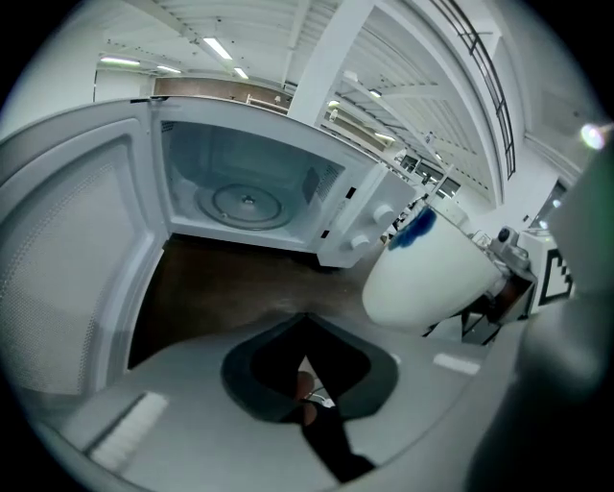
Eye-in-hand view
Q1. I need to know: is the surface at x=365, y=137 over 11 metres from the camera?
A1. Nope.

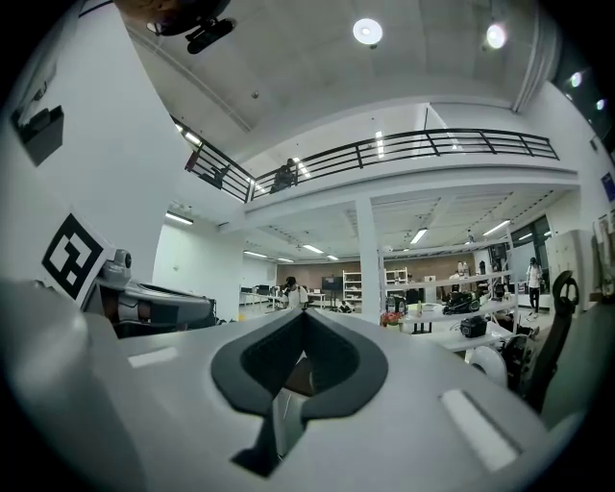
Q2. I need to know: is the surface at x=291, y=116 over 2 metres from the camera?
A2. Yep.

